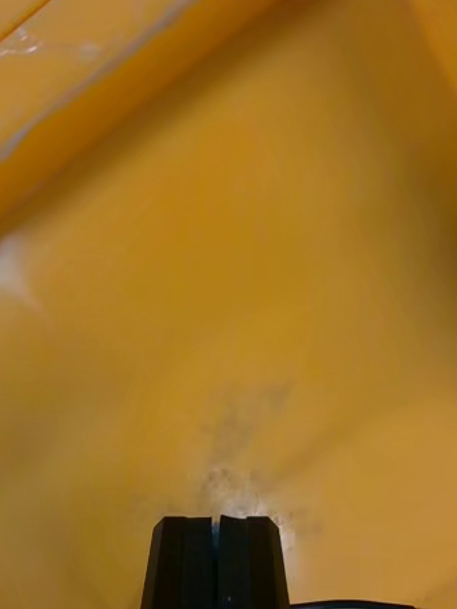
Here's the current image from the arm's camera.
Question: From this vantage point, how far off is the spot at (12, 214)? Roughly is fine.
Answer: Around 17 centimeters.

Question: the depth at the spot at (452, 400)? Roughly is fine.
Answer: The camera is 20 centimeters from the spot at (452, 400).

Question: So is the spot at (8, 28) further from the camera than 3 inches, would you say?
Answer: Yes.

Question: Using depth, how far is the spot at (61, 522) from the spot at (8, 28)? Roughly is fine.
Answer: roughly 18 centimeters

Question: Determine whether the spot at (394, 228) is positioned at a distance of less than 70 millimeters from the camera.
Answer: No.

